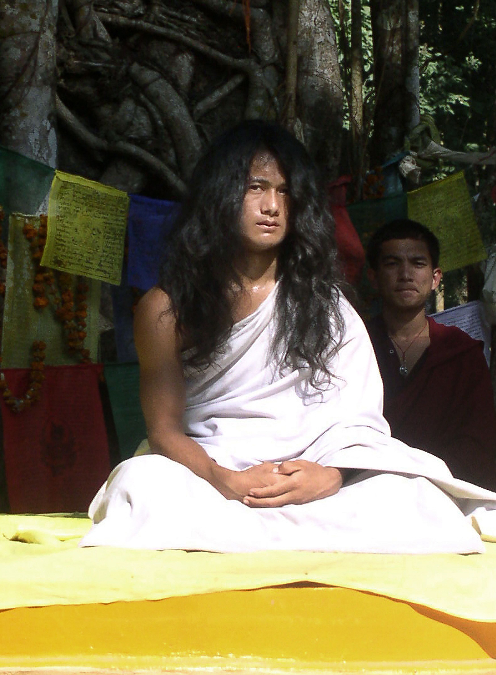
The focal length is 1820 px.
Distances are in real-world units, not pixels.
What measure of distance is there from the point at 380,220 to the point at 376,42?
2.38 metres

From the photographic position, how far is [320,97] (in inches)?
416

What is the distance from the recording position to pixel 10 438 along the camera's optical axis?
8008 millimetres

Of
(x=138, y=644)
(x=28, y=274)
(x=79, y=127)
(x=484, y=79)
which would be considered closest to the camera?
(x=138, y=644)

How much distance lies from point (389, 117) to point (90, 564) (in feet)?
22.3

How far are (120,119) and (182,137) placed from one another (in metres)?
0.35

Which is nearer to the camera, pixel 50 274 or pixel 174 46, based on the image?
pixel 50 274

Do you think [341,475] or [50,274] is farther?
[50,274]

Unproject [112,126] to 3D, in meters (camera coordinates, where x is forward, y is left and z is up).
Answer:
(9.98, 0.74, 1.16)

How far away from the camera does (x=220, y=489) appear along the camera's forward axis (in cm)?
528

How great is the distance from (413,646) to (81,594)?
0.82 meters

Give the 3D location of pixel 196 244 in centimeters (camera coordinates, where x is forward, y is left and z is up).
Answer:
(585, 17, 30)

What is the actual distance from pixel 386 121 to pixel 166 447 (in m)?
5.82

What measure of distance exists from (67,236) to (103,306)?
5.84ft

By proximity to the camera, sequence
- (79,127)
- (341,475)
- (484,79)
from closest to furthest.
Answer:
(341,475), (79,127), (484,79)

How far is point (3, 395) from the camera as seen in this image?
26.0 feet

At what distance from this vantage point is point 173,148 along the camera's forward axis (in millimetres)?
10109

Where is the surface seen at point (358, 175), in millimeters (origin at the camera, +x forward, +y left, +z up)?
(9469, -573, 842)

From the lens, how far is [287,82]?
8.54 m

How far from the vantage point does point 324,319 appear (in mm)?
5809

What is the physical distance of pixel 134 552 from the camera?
469 centimetres

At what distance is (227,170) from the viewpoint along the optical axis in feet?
18.9
